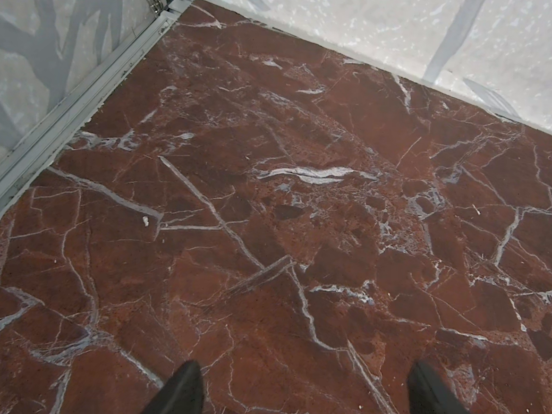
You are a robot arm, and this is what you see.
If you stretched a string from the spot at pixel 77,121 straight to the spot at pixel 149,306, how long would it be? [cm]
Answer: Somewhere around 18.5 cm.
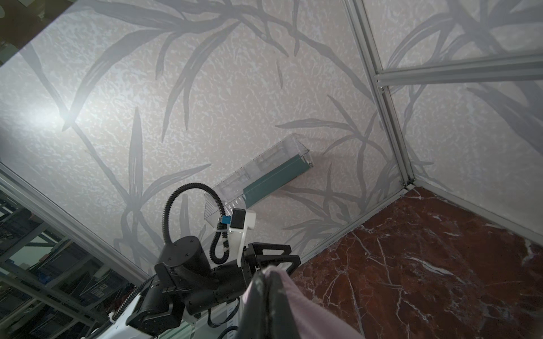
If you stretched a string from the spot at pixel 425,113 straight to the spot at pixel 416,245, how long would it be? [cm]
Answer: Somewhere around 35.2 cm.
